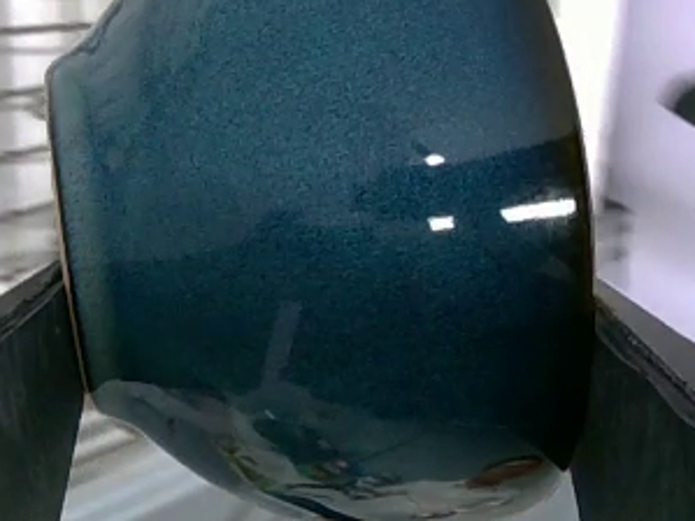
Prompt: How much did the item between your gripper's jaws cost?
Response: Can't tell from the photo

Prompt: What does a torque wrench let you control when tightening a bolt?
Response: How much torque is applied

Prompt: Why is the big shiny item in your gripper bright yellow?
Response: It isn't yellow; it's dark blue

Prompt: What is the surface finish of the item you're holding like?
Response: Glossy, with fine speckles

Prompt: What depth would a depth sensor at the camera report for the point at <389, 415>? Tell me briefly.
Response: About 118 mm.

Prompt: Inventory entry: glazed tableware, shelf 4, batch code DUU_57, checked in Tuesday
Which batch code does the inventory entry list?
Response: DUU_57

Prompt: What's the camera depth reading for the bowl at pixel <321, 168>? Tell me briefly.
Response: Depth: 113 mm.

